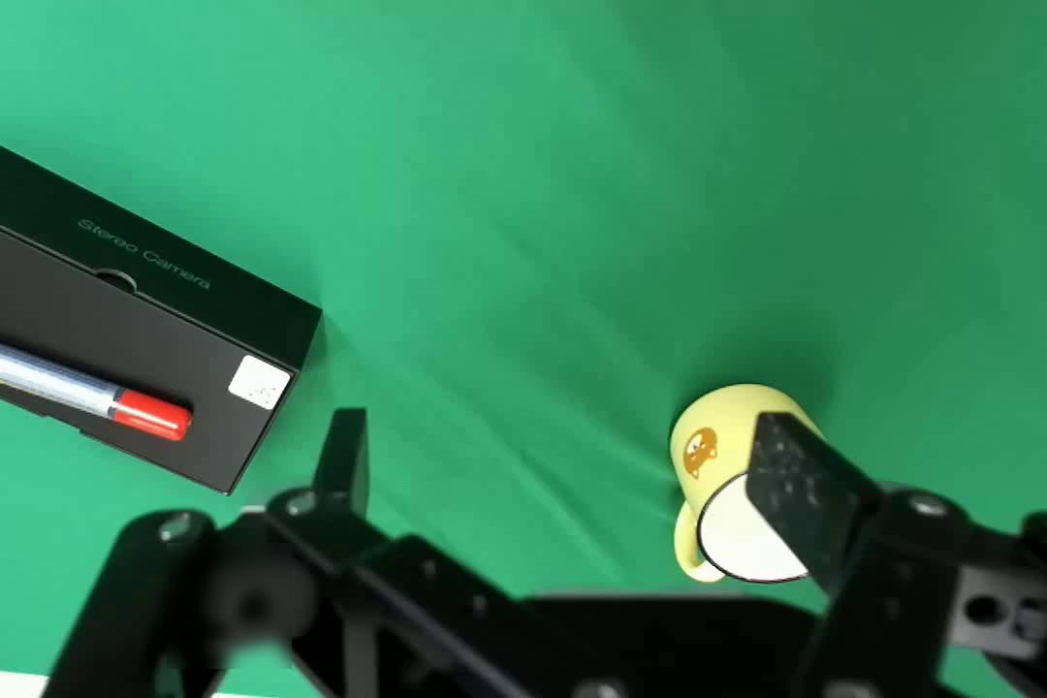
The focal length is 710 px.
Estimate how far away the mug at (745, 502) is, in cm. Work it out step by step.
Actual size ≈ 11.7 cm
Opposite edges: (745, 384), (745, 579)
Apparent size = 579 - 384 = 195 px
Distance from the camera = focal length · actual size / apparent size = 710 · 11.7 / 195 = 42.6 cm
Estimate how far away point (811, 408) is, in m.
0.468
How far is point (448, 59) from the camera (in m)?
0.364
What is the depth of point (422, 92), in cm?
37.3
